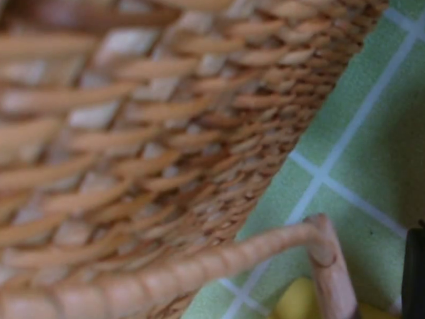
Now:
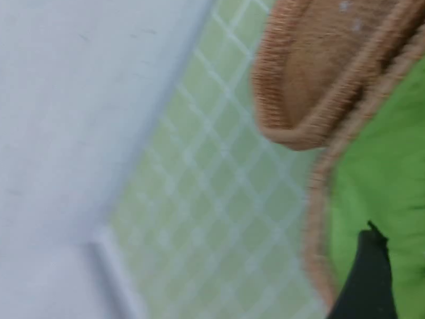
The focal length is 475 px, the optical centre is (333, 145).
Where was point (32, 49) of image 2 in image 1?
out of view
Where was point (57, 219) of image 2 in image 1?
out of view
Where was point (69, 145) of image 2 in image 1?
out of view
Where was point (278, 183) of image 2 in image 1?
out of view
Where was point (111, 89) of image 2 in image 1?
out of view
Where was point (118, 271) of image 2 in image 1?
out of view
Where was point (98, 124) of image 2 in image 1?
out of view
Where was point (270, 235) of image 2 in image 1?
out of view
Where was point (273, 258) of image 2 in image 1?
out of view
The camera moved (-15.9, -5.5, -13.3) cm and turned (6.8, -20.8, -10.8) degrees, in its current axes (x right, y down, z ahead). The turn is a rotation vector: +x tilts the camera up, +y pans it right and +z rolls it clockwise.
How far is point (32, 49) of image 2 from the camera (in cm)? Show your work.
Match in image 1: out of view, so can't triangulate
Depth by eye ≈ 44.1 cm
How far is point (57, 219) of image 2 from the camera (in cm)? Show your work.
Match in image 1: out of view, so can't triangulate
Depth by eye ≈ 59.8 cm
